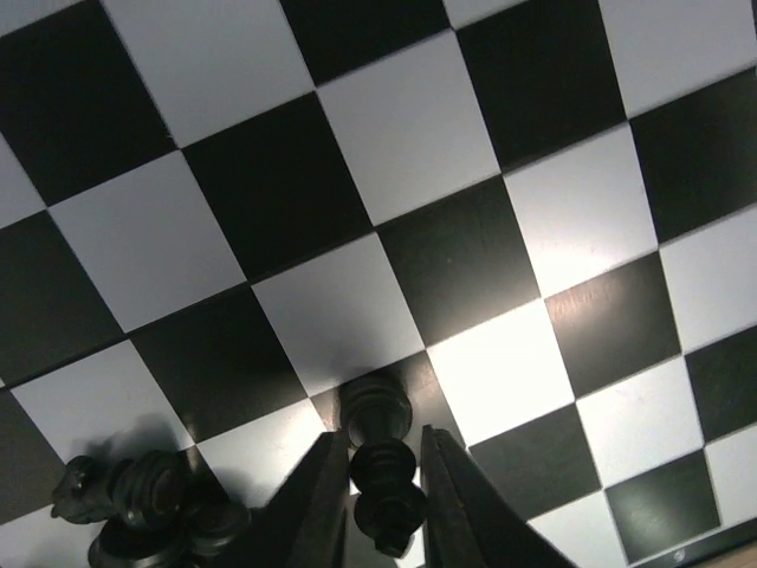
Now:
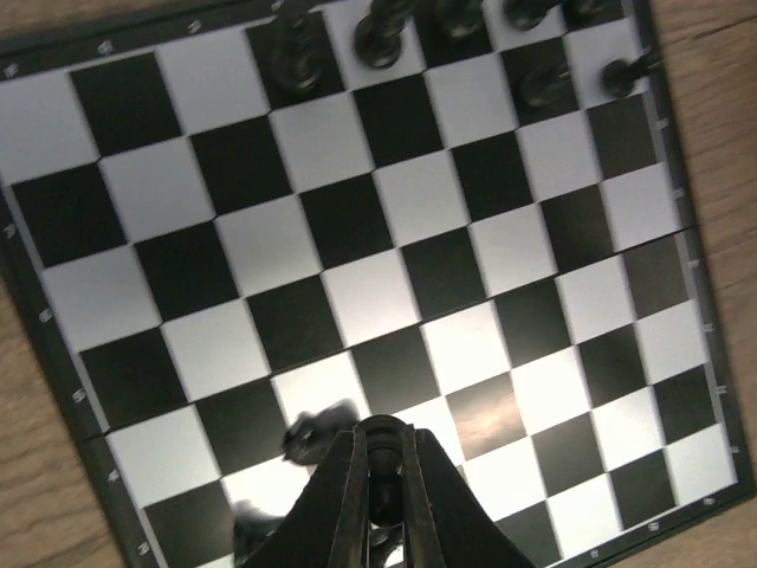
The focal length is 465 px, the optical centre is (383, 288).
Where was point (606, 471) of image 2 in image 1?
[601, 488]
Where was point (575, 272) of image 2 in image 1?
[540, 166]
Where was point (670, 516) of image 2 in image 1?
[708, 541]
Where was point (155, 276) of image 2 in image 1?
out of view
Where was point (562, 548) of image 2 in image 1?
out of view
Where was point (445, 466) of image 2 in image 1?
on the gripper
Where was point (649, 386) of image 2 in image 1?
[682, 355]
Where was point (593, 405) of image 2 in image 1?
[578, 393]
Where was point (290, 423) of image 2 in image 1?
[61, 454]
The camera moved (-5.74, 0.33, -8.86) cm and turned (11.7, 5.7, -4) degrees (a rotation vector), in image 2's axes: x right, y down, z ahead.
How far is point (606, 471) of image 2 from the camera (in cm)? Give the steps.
Match in image 1: (601, 488)
Lens distortion: small
Without the rotation = (601, 488) rotated by (-11.7, -5.7, 4) degrees = (550, 617)
Parallax in y = 617 − 471 = 146 px
Pixels from centre = 617 − 288 = 329 px
Depth = (focal length × move down − pixels from centre × move ahead) / parallax = (465 × 0.33 − 329 × (-8.86)) / 146 = (153.45 − (-2914.94)) / 146 = 3068.39 / 146 = 21.0 cm
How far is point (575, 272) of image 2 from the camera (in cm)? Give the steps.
Match in image 1: (540, 166)
Lens distortion: small
Without the rotation = (540, 166) rotated by (-11.7, -5.7, 4) degrees = (491, 275)
Parallax in x = 491 − 575 = -84 px
Pixels from centre = 491 − 383 = 108 px
Depth = (focal length × move right − pixels from centre × move ahead) / parallax = (465 × (-5.74) − 108 × (-8.86)) / (-84) = (-2669.1 − (-956.88)) / (-84) = -1712.22 / (-84) = 20.4 cm
